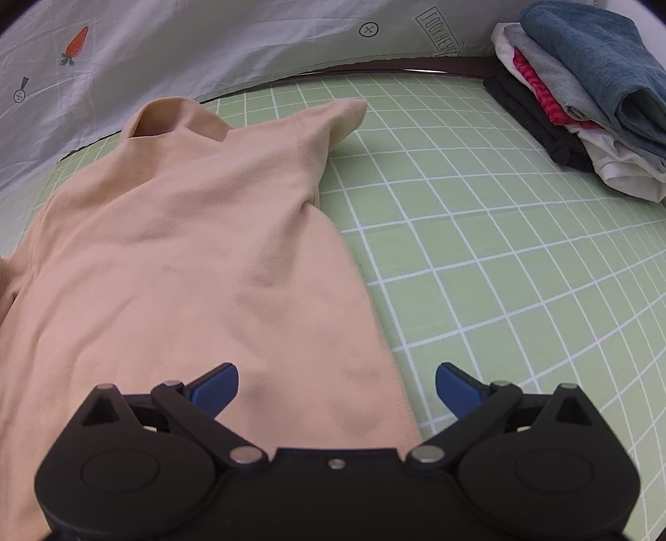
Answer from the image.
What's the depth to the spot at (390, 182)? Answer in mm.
254 mm

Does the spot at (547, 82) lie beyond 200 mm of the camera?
yes

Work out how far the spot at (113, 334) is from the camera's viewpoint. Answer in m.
0.168 m

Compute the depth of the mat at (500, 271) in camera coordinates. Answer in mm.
207 mm

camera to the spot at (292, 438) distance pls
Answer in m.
0.129 m

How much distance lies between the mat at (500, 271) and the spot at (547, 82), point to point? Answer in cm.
28.3 cm

